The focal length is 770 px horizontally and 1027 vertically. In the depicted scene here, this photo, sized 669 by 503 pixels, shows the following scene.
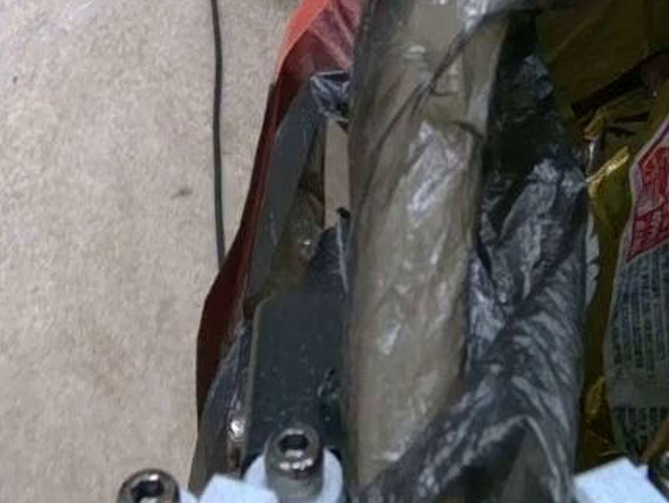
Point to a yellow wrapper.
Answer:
[655,254]

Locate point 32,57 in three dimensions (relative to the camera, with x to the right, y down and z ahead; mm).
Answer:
(-253, -122, 628)

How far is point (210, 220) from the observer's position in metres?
0.534

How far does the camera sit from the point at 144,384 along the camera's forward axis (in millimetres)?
467

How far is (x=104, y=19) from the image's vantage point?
0.650 m

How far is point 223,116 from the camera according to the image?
1.915 feet

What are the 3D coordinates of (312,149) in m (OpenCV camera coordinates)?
(-0.004, -0.015, 0.150)

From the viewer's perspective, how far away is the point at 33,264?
0.515 m

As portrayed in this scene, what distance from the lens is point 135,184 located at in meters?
0.551

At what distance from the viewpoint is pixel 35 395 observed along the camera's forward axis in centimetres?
46.3

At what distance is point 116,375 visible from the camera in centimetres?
47.1
